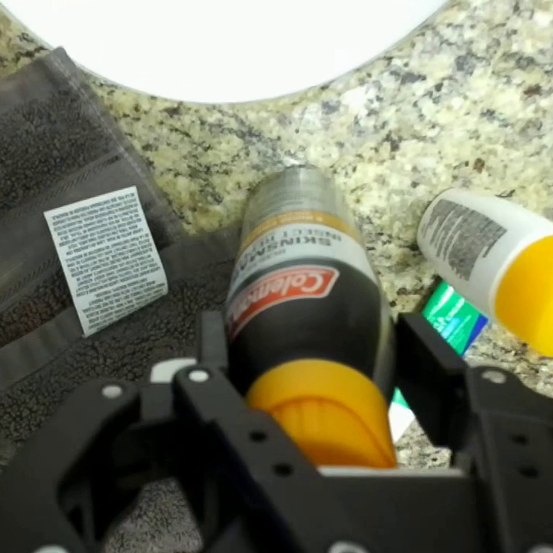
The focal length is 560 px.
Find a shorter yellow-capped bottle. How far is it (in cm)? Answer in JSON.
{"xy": [538, 281], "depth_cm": 19.2}
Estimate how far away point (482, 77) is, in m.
0.267
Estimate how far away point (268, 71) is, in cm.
27.0
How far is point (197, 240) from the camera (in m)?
0.291
